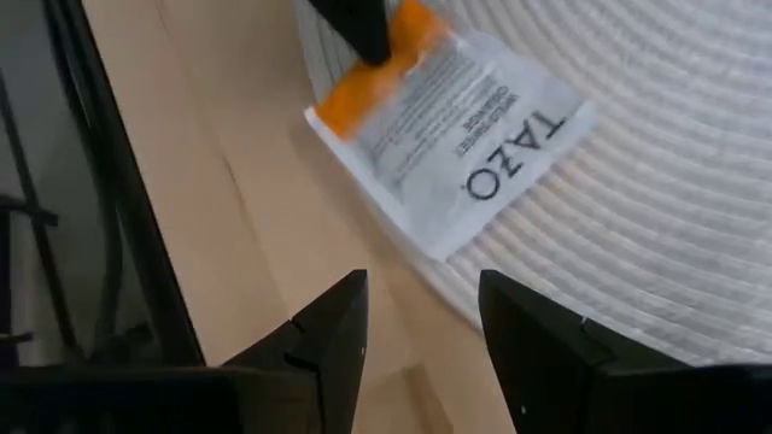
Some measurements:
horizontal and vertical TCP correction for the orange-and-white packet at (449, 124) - Right by 0.4 inches, up by 1.5 inches.
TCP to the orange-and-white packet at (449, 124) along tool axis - 1.7 inches.
